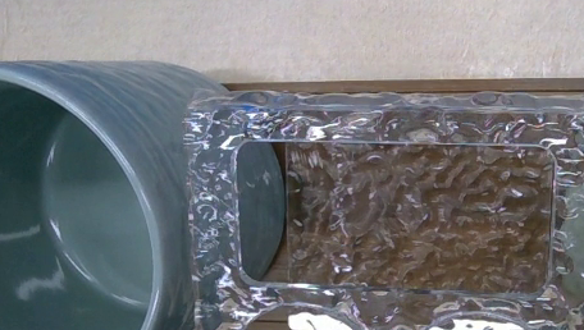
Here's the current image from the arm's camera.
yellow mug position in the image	No yellow mug visible.
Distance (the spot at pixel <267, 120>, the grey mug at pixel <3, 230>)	13 centimeters.
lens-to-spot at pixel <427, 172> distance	12 centimeters.
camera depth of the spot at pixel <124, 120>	15 centimeters.
